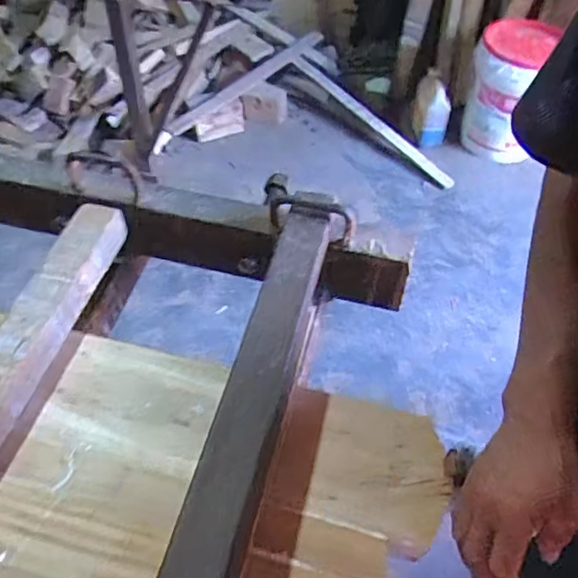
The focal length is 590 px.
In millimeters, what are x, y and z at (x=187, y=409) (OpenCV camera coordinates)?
(-124, 146, 719)

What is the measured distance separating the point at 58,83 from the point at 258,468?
2003mm

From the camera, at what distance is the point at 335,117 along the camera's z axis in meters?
2.195

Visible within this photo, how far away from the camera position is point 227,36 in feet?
7.106

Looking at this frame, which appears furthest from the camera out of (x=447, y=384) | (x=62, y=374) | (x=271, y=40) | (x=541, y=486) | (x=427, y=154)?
(x=271, y=40)

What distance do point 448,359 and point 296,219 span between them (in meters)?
0.928

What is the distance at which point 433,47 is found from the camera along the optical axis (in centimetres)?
213.3

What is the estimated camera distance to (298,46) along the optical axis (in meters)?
2.191

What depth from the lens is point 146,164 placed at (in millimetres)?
2046

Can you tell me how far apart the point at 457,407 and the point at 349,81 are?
139.6 centimetres

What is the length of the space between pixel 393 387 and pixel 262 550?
3.247ft

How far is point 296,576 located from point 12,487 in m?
0.325

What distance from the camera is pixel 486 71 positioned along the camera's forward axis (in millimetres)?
1891

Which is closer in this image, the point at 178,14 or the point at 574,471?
the point at 574,471

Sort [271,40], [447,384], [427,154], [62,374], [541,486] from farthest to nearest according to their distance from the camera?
1. [271,40]
2. [427,154]
3. [447,384]
4. [62,374]
5. [541,486]

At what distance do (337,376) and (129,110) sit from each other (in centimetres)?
117.2

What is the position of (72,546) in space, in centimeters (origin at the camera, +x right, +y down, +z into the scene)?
(-22.6, 26.9, 61.6)

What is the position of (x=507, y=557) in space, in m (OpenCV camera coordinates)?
(0.177, 0.217, 0.477)

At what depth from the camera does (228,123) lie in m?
2.086

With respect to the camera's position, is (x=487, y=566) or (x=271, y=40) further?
(x=271, y=40)

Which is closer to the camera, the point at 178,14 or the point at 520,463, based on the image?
the point at 520,463

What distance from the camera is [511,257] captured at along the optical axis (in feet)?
5.817

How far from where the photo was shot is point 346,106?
7.347 feet
